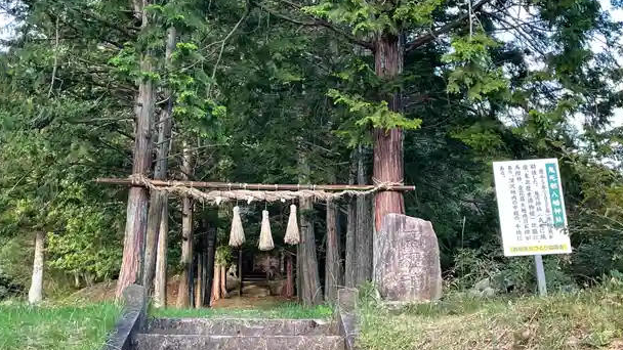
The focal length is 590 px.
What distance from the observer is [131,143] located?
594 inches

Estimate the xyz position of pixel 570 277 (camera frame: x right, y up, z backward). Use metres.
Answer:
(3.12, -1.24, -7.13)

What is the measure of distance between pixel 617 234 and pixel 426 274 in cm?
261

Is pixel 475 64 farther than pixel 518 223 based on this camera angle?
Yes

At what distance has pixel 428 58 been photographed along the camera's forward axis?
1083 cm

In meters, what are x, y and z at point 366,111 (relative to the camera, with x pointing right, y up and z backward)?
(0.80, 0.94, -8.65)

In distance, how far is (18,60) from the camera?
29.3ft

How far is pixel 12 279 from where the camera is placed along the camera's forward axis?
19157 mm

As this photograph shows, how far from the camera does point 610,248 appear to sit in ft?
26.4

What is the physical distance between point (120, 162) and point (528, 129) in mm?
9009

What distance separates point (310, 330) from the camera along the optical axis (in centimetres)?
629

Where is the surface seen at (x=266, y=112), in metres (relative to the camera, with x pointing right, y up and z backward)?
(-0.87, 1.23, -11.54)

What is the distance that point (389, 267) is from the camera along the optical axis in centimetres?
684

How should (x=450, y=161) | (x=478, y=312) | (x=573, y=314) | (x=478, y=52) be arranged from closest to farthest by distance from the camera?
(x=573, y=314) < (x=478, y=312) < (x=478, y=52) < (x=450, y=161)

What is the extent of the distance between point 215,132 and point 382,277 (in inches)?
119

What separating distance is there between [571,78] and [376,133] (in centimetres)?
316

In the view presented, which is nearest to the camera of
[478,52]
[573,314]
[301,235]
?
[573,314]

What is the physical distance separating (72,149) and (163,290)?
19.2ft

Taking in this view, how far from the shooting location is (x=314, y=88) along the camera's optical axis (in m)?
11.9

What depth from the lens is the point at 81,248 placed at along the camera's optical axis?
1956 cm

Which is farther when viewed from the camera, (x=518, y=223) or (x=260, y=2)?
(x=260, y=2)

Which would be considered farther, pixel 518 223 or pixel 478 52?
pixel 478 52

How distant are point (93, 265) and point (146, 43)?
1469cm
